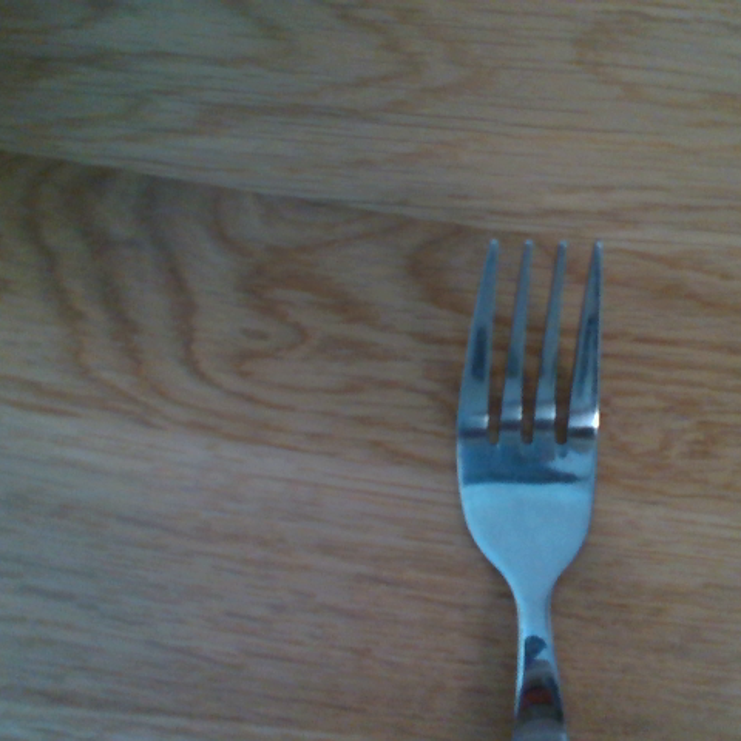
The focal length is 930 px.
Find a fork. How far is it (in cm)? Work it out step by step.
Location: (528, 485)
Endpoints: (460, 489), (591, 492)
Size in pixels = sqrt((591 - 460)^2 + (492 - 489)^2) = 131 px
Real size: about 2.5 cm
Depth = focal length * real size / size in pixels = 930 * 2.5 / 131 = 17.7 cm
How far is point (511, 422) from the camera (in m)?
0.181
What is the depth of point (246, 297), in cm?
18.9
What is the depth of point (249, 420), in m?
0.185
